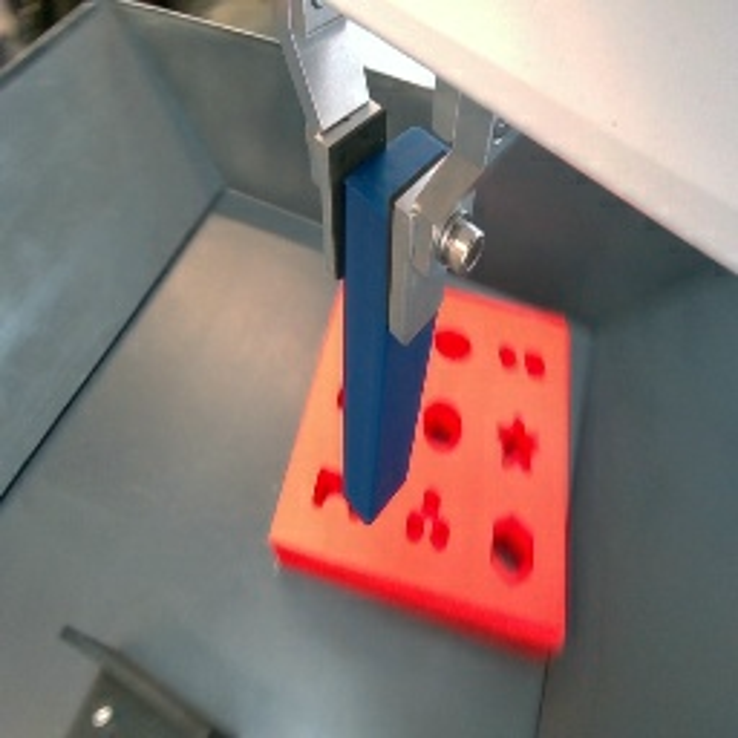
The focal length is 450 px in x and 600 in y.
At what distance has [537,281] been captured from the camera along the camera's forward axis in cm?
49.9

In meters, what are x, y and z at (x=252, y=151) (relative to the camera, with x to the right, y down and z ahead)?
(-0.138, -0.208, 0.572)

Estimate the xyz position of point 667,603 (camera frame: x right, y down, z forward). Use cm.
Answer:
(21.7, 12.5, 31.5)

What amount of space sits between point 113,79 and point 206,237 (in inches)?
6.77

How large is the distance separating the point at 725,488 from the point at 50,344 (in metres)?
0.606

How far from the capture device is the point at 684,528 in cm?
33.1

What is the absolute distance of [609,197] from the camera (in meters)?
0.424

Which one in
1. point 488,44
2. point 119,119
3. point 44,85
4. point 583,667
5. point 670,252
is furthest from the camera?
point 119,119

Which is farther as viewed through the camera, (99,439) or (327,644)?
(99,439)

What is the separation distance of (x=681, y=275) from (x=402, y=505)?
1.056 ft

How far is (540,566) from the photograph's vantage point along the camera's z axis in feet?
1.134

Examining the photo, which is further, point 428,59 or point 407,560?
point 407,560

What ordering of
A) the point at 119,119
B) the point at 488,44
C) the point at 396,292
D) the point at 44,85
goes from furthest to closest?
the point at 119,119
the point at 44,85
the point at 396,292
the point at 488,44

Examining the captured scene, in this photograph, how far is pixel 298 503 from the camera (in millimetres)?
370

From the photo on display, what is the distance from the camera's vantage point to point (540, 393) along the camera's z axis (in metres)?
0.412

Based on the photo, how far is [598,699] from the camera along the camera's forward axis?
1.044ft

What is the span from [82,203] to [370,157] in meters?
0.485

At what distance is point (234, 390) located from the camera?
476 mm

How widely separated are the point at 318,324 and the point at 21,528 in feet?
1.056

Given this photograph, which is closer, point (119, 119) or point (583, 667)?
point (583, 667)

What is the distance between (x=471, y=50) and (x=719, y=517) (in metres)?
0.357

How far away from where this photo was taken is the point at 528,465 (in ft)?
1.271

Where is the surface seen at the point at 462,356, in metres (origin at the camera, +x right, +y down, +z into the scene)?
(0.103, -0.010, 0.452)
